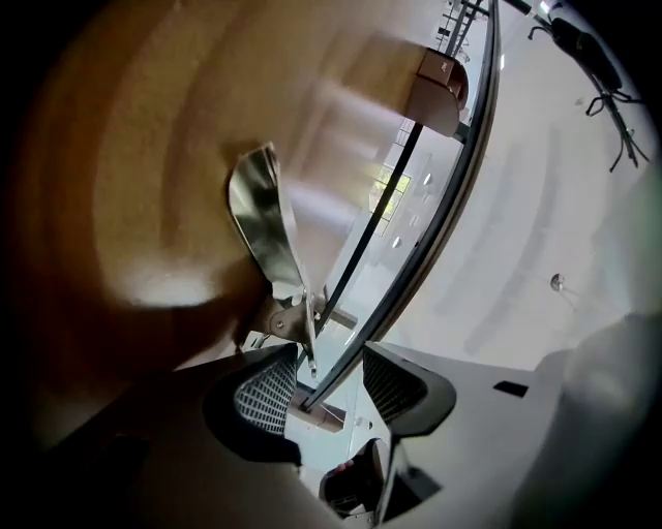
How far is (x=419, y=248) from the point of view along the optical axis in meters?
0.473

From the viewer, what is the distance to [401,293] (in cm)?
51.8

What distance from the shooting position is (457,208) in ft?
1.336

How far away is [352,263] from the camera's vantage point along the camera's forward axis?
0.554 meters

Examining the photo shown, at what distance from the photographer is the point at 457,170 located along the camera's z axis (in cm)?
37.9

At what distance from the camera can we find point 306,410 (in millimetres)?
845

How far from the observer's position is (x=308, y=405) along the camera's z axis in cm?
83.2

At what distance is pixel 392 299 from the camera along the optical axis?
531mm
